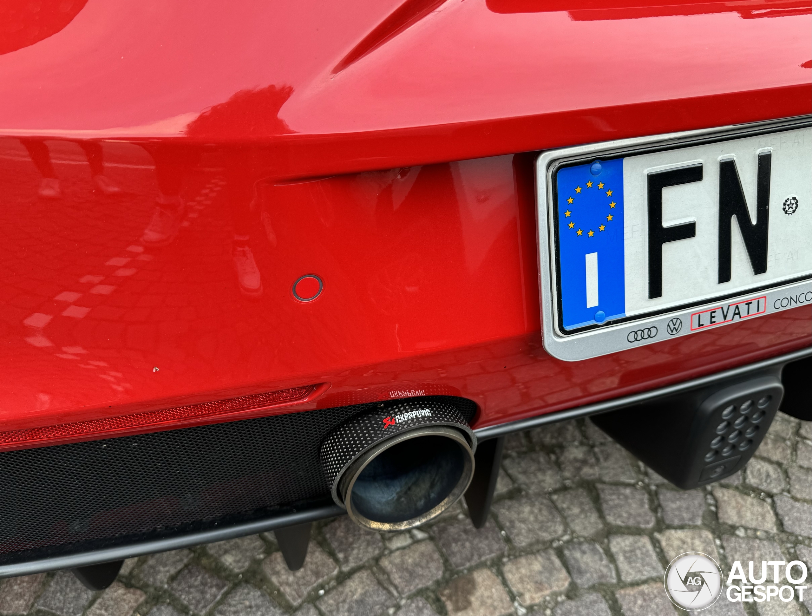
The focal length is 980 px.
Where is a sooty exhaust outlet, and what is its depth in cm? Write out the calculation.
Pixel: (400, 462)
Edge pixels: (330, 487), (475, 436)
Apparent size = √((475 − 330)² + (487 − 436)²) = 154 px
Real size ≈ 11.7 cm
Depth = focal length × real size / apparent size = 980 × 11.7 / 154 = 74.5 cm
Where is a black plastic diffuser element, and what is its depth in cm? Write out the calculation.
Pixel: (697, 429)
Edge pixels: (623, 445), (777, 410)
Apparent size = √((777 − 623)² + (445 − 410)²) = 158 px
Real size ≈ 13.4 cm
Depth = focal length × real size / apparent size = 980 × 13.4 / 158 = 83.1 cm
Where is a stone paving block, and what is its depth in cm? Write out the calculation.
Pixel: (529, 519)
Edge pixels: (493, 510), (565, 527)
Apparent size = √((565 − 493)² + (527 − 510)²) = 74 px
Real size ≈ 7.4 cm
Depth = focal length × real size / apparent size = 980 × 7.4 / 74 = 98.0 cm
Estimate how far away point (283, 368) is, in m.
0.645
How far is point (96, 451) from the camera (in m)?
0.680
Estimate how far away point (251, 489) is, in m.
0.735
